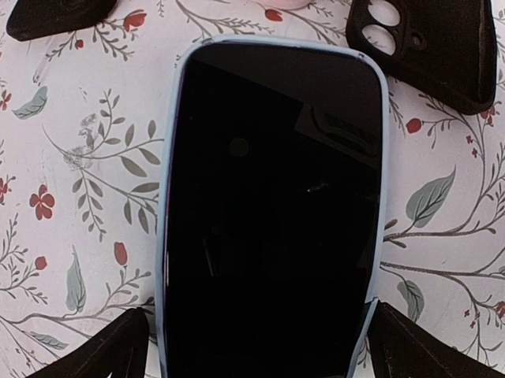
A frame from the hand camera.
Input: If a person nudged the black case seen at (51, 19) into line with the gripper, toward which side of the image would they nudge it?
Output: Right
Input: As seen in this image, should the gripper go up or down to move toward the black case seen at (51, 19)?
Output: Up
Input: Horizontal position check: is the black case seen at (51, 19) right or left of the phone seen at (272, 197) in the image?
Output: Left
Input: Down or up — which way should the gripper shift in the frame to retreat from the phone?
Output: Down
